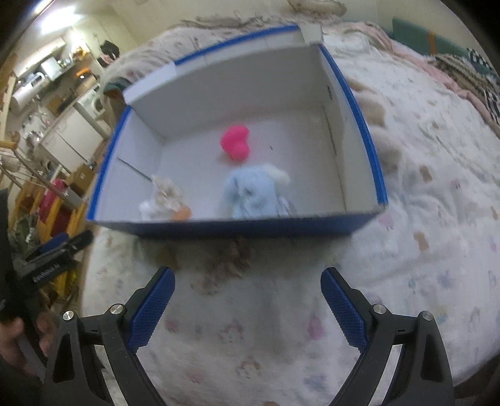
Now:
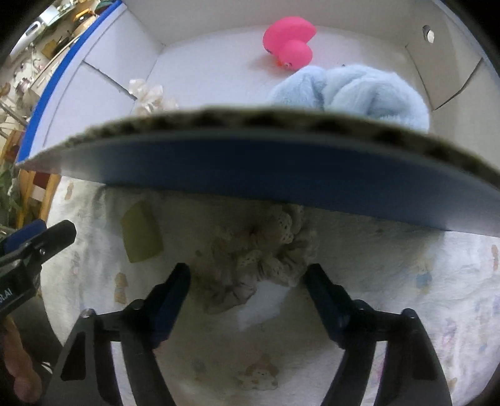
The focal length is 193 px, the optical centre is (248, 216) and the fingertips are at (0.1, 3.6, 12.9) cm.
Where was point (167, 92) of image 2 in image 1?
[172, 178]
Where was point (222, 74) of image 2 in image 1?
[202, 165]
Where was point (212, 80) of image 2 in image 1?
[198, 170]
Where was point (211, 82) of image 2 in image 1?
[197, 172]
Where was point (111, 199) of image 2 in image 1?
[145, 246]
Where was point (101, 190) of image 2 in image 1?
[137, 240]
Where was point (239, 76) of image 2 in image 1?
[211, 165]
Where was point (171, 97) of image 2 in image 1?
[175, 183]
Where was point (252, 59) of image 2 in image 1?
[219, 153]
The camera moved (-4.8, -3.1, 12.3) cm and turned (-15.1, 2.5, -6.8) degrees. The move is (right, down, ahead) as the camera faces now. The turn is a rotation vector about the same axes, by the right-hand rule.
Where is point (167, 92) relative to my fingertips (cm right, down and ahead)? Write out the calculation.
Match in image 1: (172, 178)
Lens distortion: too large to triangulate
Estimated depth ≈ 16.0 cm
Right of the camera ≈ -8.7 cm
Down from the camera ≈ -13.3 cm
From the fingertips = (right, down, depth) - fingertips = (-8.7, -13.3, 16.0) - (0.1, 3.6, 12.9) = (-8.8, -16.9, 3.1) cm
Between the fingers? no
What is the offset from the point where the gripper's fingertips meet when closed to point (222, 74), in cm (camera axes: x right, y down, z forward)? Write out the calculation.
Match in image 1: (202, 165)
Lens distortion: too large to triangulate
Estimated depth ≈ 14.4 cm
Right of the camera ≈ -2.5 cm
Down from the camera ≈ -13.4 cm
From the fingertips = (right, down, depth) - fingertips = (-2.5, -13.4, 14.4) - (0.1, 3.6, 12.9) = (-2.6, -17.0, 1.5) cm
Between the fingers? no
